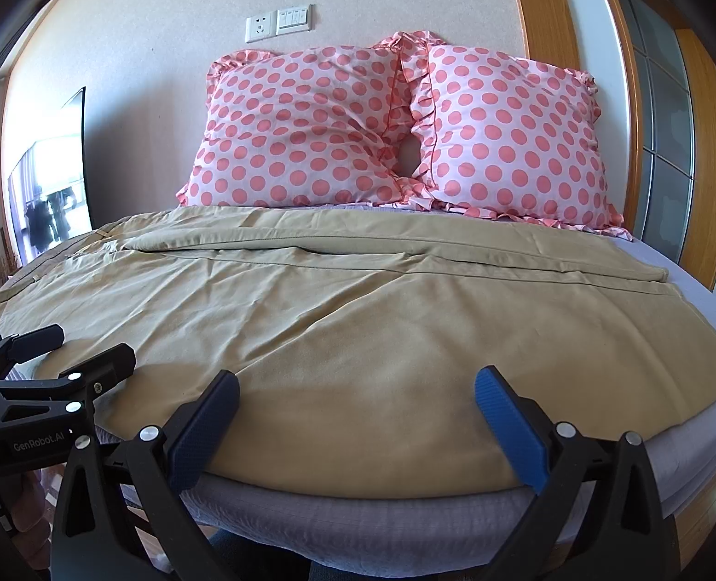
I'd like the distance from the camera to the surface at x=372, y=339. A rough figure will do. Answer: Around 14 cm
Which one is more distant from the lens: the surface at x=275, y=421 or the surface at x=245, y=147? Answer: The surface at x=245, y=147
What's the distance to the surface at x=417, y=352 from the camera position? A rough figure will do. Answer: Around 14 cm
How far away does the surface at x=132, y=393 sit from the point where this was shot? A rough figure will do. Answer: Around 10 cm
